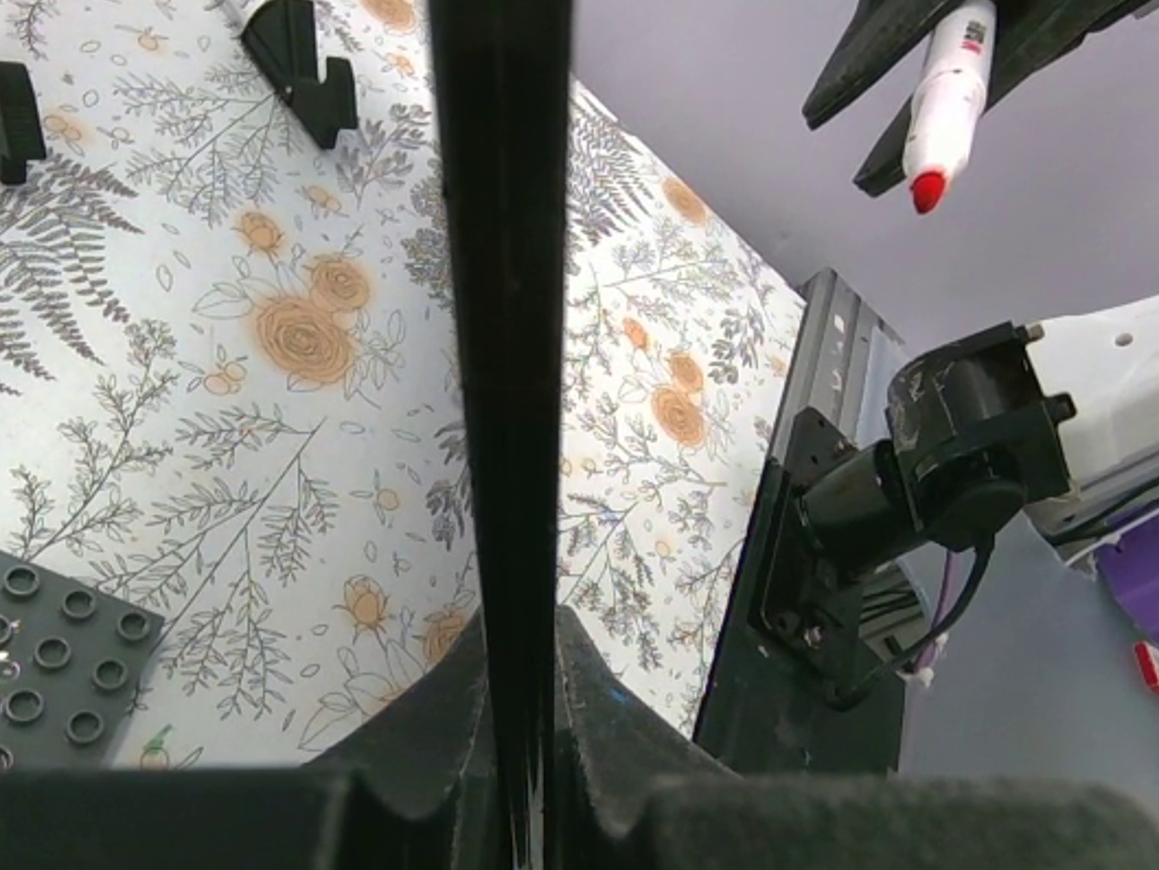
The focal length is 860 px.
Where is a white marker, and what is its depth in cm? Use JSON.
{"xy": [951, 97], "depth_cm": 11.8}
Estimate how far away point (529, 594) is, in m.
0.072
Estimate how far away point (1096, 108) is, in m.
0.572
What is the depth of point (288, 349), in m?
0.348
